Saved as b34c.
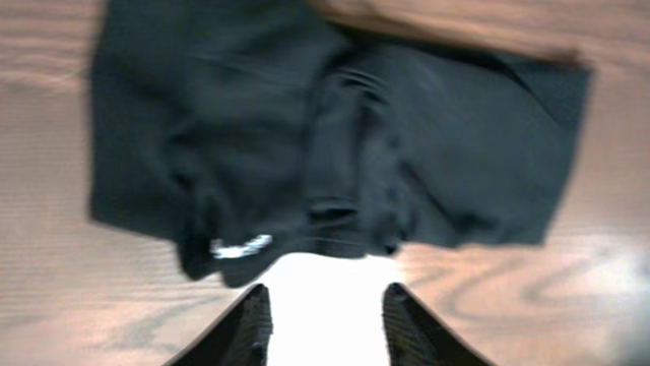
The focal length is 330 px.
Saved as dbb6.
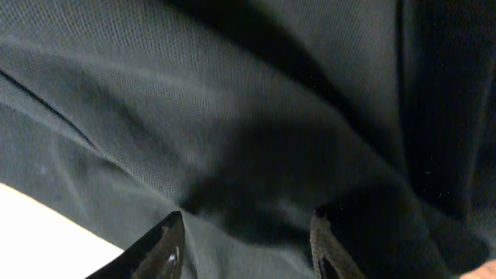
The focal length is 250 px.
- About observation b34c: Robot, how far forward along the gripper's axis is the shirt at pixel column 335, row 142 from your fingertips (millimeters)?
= 180
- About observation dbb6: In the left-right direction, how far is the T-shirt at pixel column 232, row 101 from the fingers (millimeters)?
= left by 4
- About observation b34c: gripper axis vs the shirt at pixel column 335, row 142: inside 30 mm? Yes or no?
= Yes.
